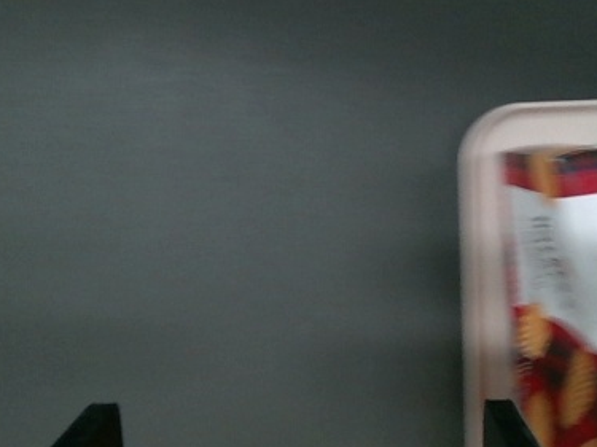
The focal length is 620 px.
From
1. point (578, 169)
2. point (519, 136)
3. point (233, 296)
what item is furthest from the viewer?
point (233, 296)

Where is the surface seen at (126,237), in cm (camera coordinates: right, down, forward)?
(-10.7, 0.9, 39.6)

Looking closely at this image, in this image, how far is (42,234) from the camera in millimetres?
403

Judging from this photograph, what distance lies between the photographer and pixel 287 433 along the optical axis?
398 millimetres

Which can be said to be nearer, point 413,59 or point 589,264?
point 589,264

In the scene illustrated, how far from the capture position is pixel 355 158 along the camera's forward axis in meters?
0.37

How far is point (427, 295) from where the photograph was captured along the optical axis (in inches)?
14.88

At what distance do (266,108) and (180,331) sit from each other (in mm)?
150

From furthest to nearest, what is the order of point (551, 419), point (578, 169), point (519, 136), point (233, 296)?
point (233, 296), point (519, 136), point (551, 419), point (578, 169)

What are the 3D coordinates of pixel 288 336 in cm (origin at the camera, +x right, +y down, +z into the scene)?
(-0.5, 7.1, 39.1)

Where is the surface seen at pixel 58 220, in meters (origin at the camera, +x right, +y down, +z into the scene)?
(-0.151, -0.002, 0.400)

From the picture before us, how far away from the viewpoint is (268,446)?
1.312 feet

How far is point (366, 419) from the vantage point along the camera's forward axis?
1.281 feet

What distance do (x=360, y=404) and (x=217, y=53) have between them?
0.24 meters

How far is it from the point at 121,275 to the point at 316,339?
0.423 feet

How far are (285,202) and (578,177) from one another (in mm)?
175

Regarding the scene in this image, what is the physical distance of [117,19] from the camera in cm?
38.3

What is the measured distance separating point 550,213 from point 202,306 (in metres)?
0.22

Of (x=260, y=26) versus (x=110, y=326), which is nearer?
(x=260, y=26)

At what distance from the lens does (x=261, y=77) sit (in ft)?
1.23

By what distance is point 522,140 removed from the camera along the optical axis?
0.36 meters

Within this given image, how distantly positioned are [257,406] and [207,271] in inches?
3.62

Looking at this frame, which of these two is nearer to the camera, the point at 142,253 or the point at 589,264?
the point at 589,264
